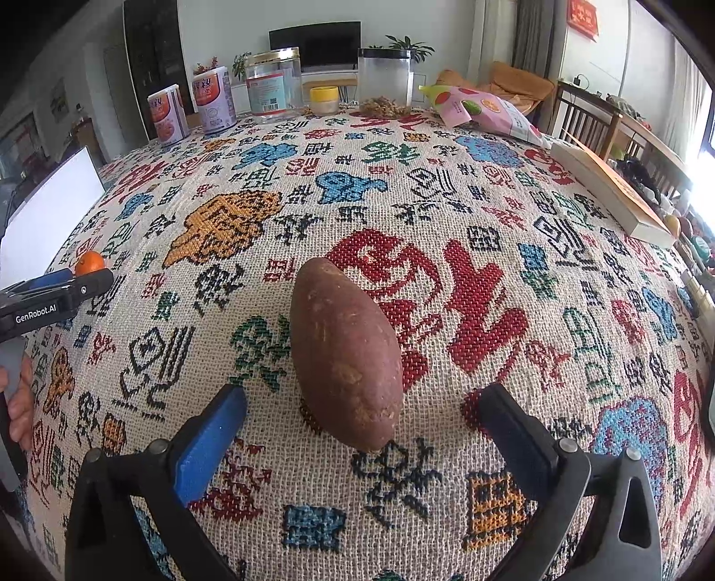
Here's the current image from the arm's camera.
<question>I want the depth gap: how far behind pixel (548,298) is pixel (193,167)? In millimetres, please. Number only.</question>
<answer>122</answer>
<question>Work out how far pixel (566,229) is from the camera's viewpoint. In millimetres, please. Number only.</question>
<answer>182</answer>
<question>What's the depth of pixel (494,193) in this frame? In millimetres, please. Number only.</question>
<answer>206</answer>
